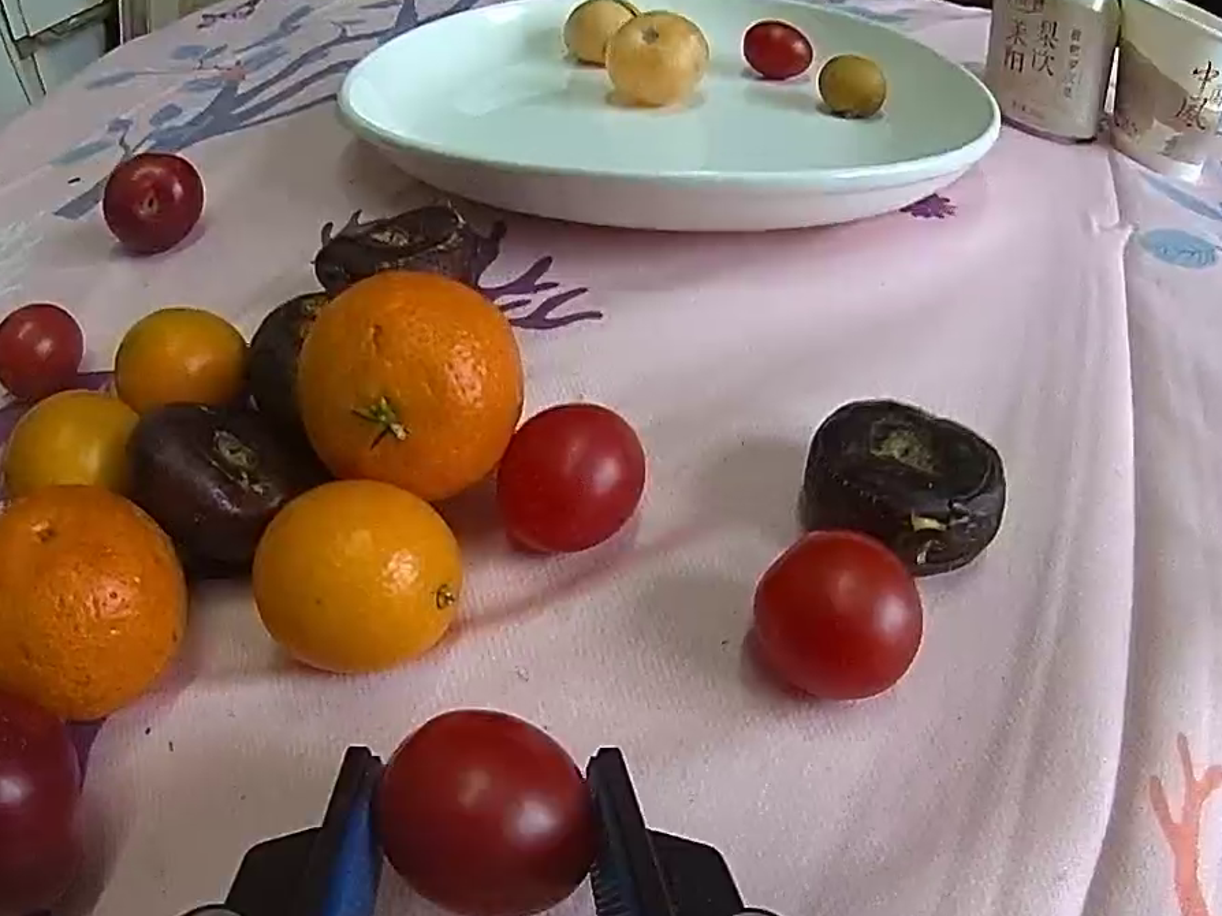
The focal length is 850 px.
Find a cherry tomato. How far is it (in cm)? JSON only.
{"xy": [576, 472], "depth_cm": 15.7}
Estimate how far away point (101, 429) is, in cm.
17.2
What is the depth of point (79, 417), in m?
0.172
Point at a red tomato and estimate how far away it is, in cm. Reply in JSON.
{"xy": [484, 816], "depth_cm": 10.0}
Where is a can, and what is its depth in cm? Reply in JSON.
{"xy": [1054, 8], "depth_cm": 24.7}
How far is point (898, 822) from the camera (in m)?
0.124
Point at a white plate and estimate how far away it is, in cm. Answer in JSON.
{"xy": [477, 101], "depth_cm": 32.7}
